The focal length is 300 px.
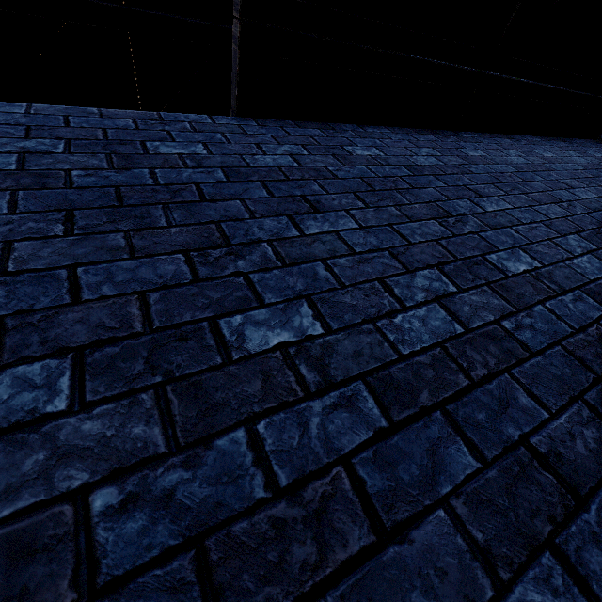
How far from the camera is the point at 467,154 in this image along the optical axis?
3109 millimetres

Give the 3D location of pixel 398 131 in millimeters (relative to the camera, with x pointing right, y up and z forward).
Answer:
(1043, 1819, 3225)

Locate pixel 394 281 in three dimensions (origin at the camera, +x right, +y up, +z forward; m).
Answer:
(0.42, 0.09, 1.36)

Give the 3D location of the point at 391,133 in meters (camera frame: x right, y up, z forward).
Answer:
(0.94, 1.74, 3.12)

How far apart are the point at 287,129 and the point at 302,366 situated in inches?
90.8

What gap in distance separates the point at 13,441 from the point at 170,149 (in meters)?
1.73

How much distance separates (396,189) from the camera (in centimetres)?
210

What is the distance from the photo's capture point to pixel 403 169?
2410 millimetres

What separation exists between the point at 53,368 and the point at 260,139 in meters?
2.05

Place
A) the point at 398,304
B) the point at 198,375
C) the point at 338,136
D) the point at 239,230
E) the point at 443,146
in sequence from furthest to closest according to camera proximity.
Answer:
1. the point at 443,146
2. the point at 338,136
3. the point at 239,230
4. the point at 398,304
5. the point at 198,375

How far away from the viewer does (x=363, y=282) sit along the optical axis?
4.30 feet

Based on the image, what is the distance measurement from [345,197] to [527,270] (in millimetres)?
1103

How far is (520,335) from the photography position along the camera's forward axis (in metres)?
1.27

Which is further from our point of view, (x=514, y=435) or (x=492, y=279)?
(x=492, y=279)

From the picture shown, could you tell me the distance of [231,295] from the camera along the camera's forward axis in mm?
1107

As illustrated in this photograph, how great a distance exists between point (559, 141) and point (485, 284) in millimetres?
5072

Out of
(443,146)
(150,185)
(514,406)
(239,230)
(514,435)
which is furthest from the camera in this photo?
(443,146)

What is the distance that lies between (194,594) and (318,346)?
0.66 metres

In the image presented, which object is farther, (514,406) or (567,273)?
(567,273)

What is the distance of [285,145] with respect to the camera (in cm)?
228

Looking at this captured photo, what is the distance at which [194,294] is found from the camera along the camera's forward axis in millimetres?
1075

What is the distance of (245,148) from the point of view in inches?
82.4
